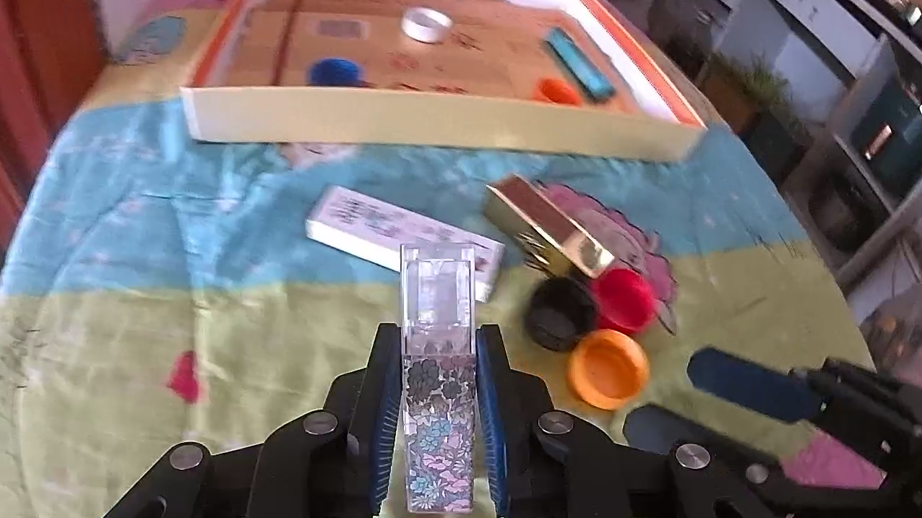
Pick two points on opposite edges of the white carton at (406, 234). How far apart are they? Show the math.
Actual size ≈ 2.6 cm
Endpoints: (394, 270), (414, 212)
Size in pixels = √((414 − 394)² + (270 − 212)²) = 61 px
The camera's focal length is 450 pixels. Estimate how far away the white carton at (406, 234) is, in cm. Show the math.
Depth = focal length × actual size / size in pixels = 450 × 2.6 / 61 = 19.2 cm
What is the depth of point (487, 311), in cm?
17.2
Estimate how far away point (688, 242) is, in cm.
22.2
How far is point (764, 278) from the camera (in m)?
0.22
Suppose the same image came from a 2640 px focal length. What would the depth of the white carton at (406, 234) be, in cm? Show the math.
Depth = focal length × actual size / size in pixels = 2640 × 2.6 / 61 = 112.5 cm
